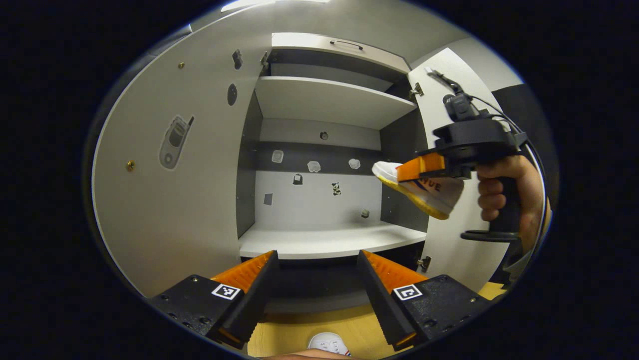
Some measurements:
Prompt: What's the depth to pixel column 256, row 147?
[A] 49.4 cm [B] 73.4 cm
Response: [A]

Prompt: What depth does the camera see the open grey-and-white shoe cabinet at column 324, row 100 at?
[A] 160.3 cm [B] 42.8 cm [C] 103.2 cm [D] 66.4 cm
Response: [B]

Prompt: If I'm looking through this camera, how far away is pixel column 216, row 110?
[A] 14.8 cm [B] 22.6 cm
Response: [A]

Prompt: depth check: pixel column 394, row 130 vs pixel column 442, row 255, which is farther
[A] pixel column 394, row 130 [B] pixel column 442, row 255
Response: [A]

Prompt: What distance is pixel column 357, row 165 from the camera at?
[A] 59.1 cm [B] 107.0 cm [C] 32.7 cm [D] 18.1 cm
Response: [A]

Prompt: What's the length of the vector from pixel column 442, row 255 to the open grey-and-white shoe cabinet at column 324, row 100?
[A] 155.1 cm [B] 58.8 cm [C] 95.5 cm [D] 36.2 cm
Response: [B]

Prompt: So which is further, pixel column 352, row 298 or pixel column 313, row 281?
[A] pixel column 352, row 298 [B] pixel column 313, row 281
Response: [B]

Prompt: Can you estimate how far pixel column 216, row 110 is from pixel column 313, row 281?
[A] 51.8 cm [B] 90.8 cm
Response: [A]

